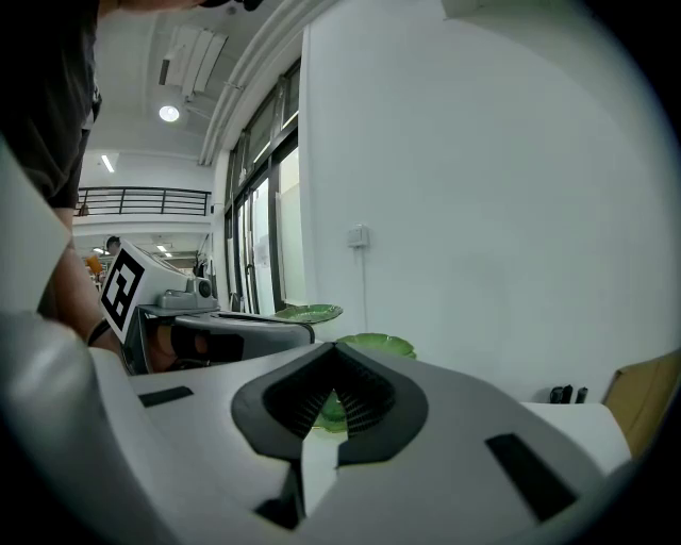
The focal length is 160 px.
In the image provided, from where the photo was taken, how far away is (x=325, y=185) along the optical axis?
80.1cm

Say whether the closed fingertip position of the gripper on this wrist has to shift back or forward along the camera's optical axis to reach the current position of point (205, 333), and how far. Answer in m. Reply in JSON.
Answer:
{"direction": "back", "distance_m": 0.020}

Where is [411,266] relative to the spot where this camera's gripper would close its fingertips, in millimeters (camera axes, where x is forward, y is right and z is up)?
(443, 275, 56)

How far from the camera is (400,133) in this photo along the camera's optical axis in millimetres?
510

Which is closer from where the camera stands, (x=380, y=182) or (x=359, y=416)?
(x=359, y=416)

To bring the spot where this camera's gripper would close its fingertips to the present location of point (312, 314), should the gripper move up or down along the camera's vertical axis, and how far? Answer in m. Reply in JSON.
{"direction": "down", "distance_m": 0.075}

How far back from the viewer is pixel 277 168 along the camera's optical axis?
177.1 cm

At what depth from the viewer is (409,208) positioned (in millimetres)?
537

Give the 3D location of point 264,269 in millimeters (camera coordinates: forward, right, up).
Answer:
(2050, -980, -31)

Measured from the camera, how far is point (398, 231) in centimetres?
57.2

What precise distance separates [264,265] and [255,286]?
49.4 cm

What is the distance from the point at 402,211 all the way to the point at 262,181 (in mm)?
2261

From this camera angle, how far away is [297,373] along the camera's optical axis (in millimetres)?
70

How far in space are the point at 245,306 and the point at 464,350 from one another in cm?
322.9

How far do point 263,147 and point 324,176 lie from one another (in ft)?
7.879

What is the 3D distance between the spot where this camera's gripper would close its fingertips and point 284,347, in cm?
3.2

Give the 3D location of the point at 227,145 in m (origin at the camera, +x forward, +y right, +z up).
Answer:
(3.260, -3.037, 3.377)

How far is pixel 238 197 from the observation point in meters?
2.678

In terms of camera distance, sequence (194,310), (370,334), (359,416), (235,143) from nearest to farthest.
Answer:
(359,416)
(194,310)
(370,334)
(235,143)

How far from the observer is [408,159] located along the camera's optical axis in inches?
20.14

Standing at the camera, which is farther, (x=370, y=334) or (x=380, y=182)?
(x=380, y=182)

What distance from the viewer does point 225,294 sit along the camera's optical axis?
347.1cm

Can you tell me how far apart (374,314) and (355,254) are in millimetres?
273

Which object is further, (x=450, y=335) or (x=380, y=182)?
(x=380, y=182)

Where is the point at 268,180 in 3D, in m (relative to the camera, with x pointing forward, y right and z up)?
(1.728, -0.834, 1.061)

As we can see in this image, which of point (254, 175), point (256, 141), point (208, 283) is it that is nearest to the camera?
point (208, 283)

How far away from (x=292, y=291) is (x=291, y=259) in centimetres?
34.8
